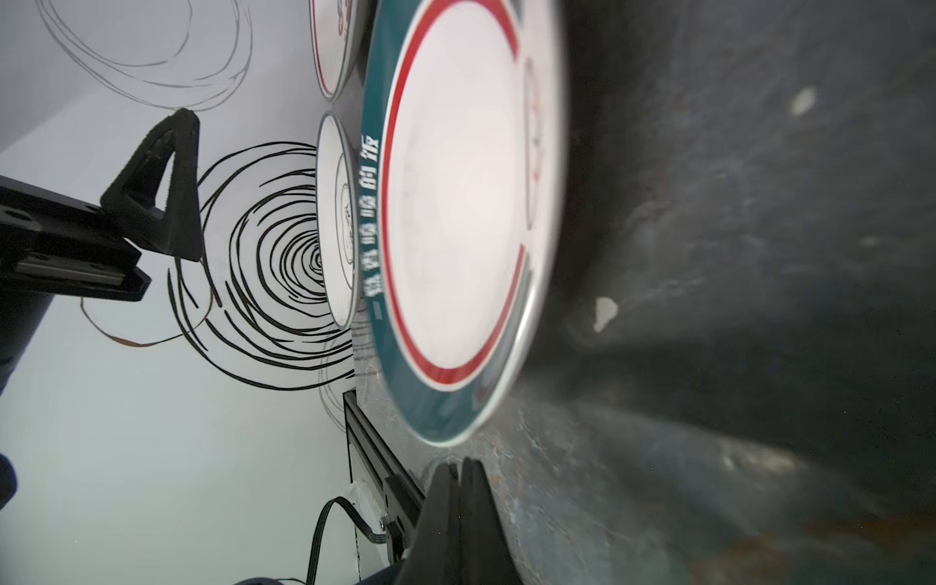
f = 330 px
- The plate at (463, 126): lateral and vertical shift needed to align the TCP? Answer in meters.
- Right 0.001 m, then up 0.085 m.
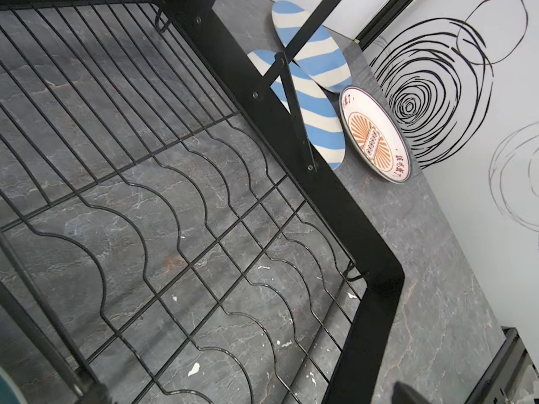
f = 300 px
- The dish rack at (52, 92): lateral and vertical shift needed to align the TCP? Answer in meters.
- Left 0.164 m, then up 0.067 m.
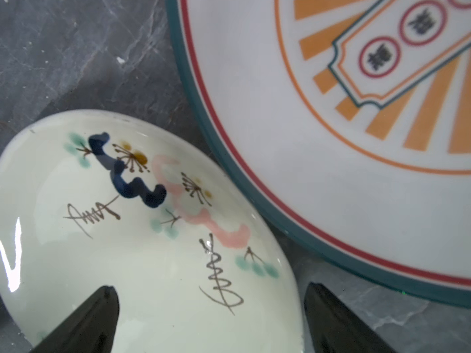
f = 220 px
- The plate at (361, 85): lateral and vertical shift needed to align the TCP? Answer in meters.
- Right 0.058 m, then up 0.076 m.
